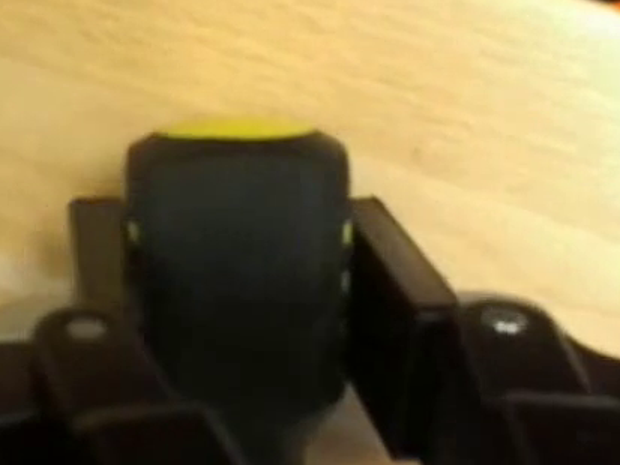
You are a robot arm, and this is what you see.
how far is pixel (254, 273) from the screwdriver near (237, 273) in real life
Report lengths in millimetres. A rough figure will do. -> 2 mm
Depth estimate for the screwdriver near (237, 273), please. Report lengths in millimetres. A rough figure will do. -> 149 mm
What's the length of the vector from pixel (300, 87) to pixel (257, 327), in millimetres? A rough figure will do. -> 49 mm
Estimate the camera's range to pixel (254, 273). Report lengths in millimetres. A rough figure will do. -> 149 mm
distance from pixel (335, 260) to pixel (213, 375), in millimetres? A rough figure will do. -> 23 mm
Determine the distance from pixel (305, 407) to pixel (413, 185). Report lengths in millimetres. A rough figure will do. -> 50 mm
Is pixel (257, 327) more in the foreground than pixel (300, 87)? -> yes
